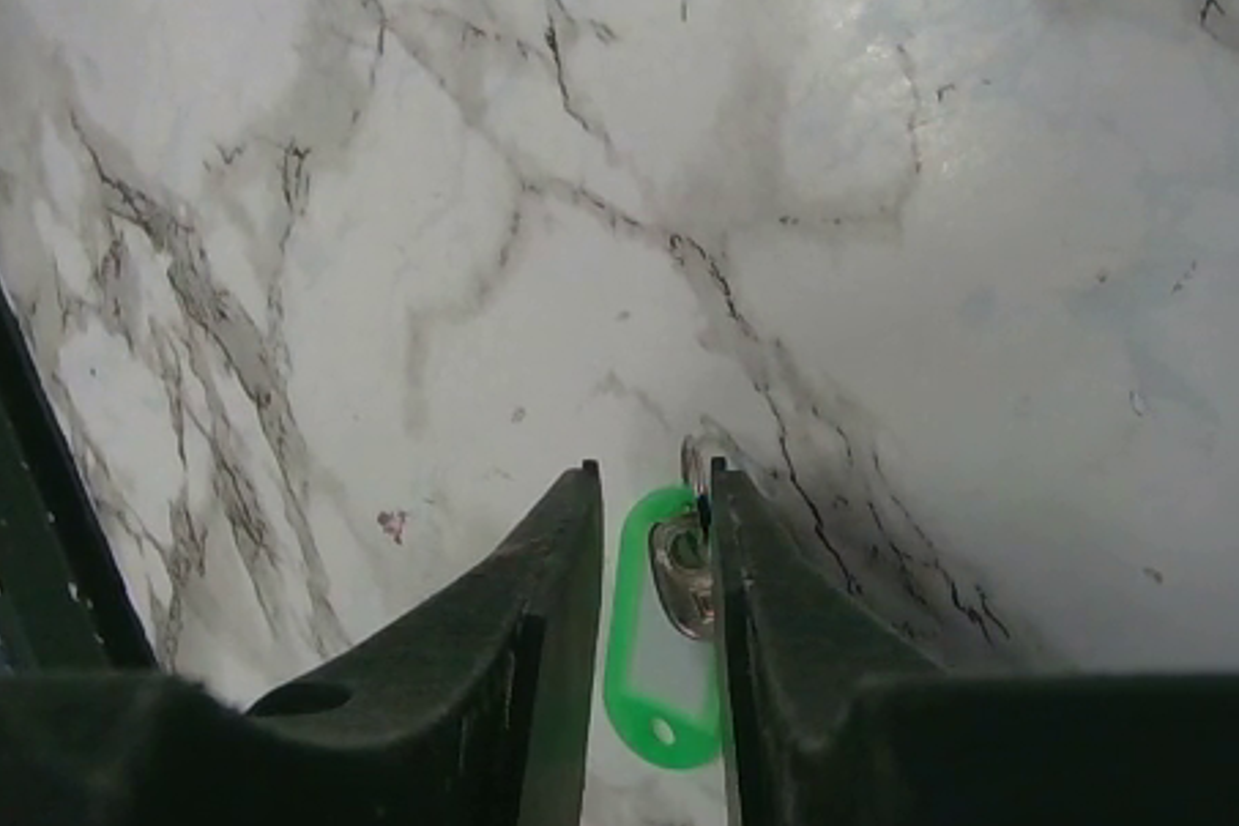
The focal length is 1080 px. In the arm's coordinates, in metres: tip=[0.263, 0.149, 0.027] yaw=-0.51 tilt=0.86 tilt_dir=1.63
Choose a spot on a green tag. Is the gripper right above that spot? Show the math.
Green tag: pixel (657, 687)
Where the gripper would land: (714, 467)
Offset right in the picture ≈ -0.010 m
Offset up in the picture ≈ -0.037 m
Picture right, in the arm's axes = (cos(yaw), sin(yaw)) = (cos(-0.51), sin(-0.51)) = (0.873, -0.488)
Picture up, in the arm's axes = (-sin(yaw), cos(yaw)) = (0.488, 0.873)
Move = offset right * picture right + offset up * picture up = -0.010 * (0.873, -0.488) + (-0.037) * (0.488, 0.873) = (-0.027, -0.027) m
New position = tip + move = (0.263, 0.149) + (-0.027, -0.027) = (0.236, 0.122) m
Distance to move = sqrt((-0.027)^2 + (-0.027)^2) = 0.038 m
Lined up (within 0.02 m)? 0.038 >= 0.02, so no
